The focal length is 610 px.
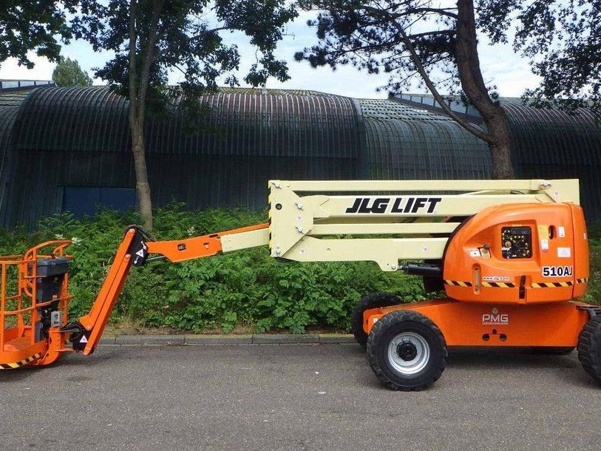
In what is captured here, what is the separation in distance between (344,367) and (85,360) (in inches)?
127

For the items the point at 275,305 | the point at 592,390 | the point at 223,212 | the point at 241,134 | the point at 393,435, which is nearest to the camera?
the point at 393,435

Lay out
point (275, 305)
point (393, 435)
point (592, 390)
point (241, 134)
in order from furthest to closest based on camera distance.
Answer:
point (241, 134), point (275, 305), point (592, 390), point (393, 435)

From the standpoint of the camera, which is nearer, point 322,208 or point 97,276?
point 322,208

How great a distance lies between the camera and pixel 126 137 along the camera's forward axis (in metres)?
16.2

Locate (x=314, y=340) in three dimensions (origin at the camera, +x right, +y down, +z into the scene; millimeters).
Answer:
(205, 1679, 8935)

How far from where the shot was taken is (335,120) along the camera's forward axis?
17.2m

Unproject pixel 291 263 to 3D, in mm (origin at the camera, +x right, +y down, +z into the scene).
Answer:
(-147, 632, 10172)

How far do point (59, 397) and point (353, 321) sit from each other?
12.5 ft

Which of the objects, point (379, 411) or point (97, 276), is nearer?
point (379, 411)

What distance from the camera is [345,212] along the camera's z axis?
6.92 metres

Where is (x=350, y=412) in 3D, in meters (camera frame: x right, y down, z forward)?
(0.46, 1.70, 5.56)

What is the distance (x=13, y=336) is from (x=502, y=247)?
5762 millimetres

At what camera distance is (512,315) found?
676 cm

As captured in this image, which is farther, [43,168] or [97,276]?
[43,168]

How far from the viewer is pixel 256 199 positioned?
16.1 metres

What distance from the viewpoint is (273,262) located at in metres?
10.3

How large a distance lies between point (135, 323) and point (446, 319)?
197 inches

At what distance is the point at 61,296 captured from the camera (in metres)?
7.52

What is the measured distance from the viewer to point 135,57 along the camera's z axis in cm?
1347

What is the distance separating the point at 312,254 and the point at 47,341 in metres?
3.24

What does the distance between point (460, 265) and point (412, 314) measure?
2.46 ft

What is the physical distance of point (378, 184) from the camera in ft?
22.8
